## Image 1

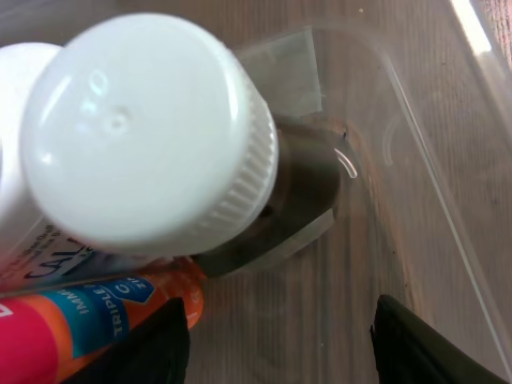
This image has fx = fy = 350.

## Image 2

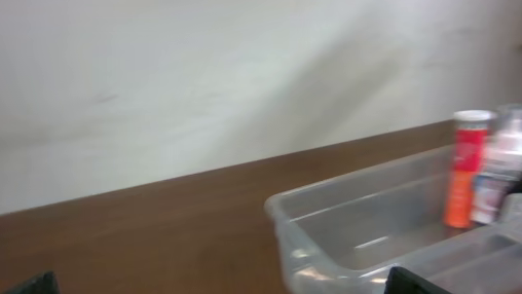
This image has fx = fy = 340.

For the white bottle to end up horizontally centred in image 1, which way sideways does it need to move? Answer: right
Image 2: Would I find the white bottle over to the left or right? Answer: right
